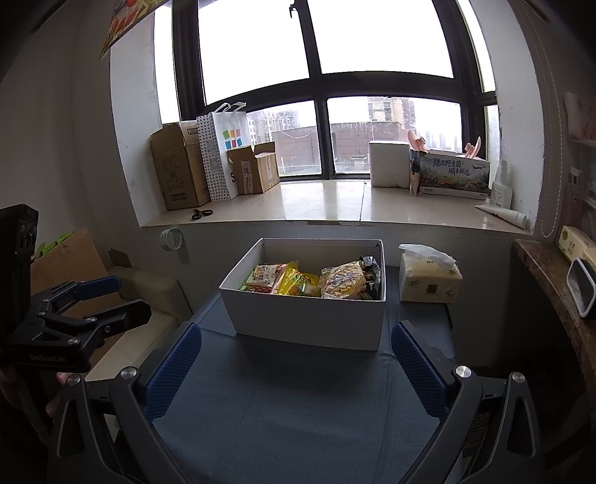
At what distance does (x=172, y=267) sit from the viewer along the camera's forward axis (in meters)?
0.902

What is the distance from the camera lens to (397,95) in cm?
74.7

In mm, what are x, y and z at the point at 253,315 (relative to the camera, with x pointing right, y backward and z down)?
(-73, -403, 105)

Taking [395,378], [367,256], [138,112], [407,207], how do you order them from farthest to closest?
[138,112] → [407,207] → [367,256] → [395,378]

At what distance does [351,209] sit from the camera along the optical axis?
0.641m

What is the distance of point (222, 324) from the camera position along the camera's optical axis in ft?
1.573

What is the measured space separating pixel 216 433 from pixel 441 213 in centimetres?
72.8

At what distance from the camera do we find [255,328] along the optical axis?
16.61 inches

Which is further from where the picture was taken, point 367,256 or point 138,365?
point 138,365

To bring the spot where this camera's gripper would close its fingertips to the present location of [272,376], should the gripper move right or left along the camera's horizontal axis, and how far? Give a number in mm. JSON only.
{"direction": "left", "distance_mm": 38}

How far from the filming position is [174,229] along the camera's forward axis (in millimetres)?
758

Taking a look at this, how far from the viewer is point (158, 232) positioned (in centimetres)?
82.1

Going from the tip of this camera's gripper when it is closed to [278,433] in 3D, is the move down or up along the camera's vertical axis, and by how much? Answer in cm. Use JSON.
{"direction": "down", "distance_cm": 21.7}

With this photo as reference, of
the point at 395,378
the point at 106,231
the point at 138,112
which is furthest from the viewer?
the point at 106,231

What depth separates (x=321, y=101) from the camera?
34.48 inches

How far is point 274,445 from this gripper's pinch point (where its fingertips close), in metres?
0.257

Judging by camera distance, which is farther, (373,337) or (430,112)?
(430,112)

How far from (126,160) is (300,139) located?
82.8 centimetres

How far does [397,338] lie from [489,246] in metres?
0.601

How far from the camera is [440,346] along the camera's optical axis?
0.338 metres

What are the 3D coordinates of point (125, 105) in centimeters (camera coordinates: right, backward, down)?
(-73.6, -62.8, -66.5)

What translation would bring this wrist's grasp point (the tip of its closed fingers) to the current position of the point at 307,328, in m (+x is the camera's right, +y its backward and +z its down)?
(0.023, -0.250, 0.084)

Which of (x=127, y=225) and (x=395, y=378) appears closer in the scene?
(x=395, y=378)

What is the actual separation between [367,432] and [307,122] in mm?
1162

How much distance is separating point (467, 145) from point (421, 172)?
0.854 ft

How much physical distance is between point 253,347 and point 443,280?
408mm

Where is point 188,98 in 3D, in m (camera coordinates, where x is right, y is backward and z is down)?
(-0.603, -0.982, -0.915)
